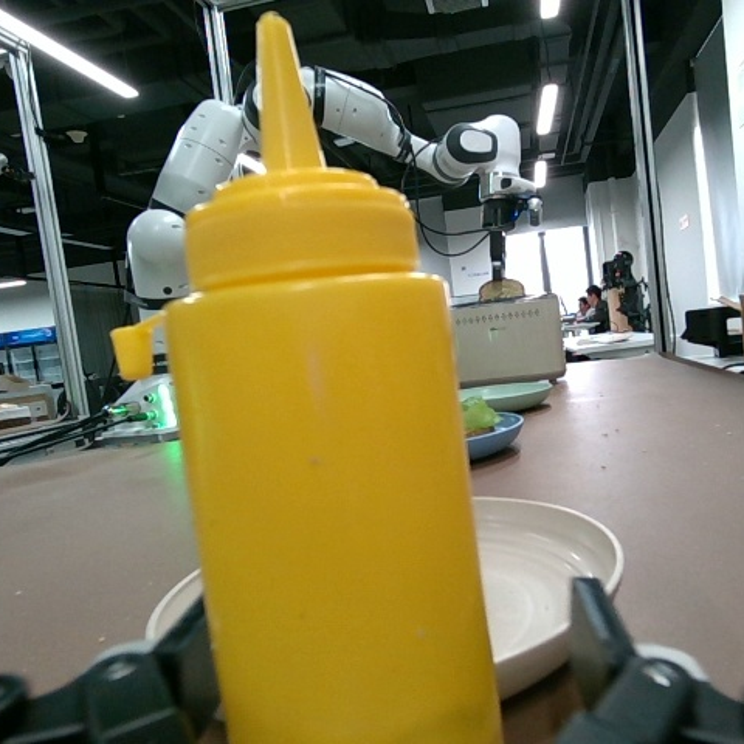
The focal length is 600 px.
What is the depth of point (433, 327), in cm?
9.5
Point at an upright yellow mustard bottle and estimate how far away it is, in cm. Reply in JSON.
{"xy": [326, 450], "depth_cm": 8.3}
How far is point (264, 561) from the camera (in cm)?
8.5
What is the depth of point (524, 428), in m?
0.74
